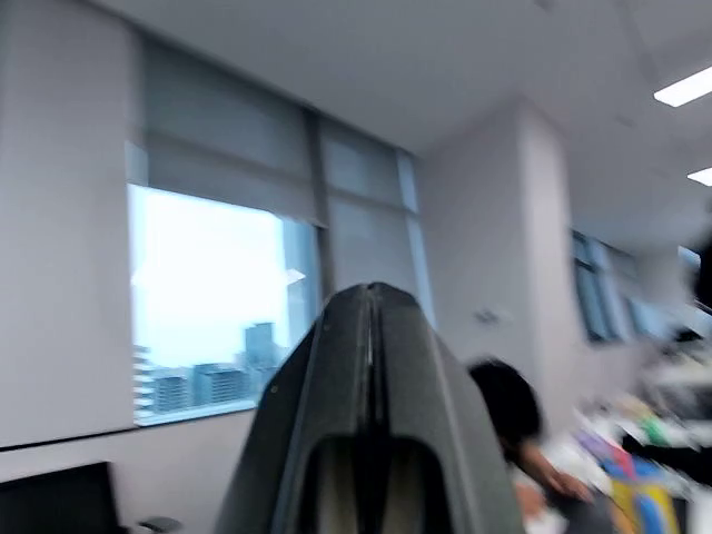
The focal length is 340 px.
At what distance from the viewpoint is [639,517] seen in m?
0.556

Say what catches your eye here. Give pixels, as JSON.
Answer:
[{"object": "window", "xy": [207, 334]}]

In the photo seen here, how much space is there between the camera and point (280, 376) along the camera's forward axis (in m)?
0.064

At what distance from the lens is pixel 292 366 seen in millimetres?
64

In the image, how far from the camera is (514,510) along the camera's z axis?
0.050 m
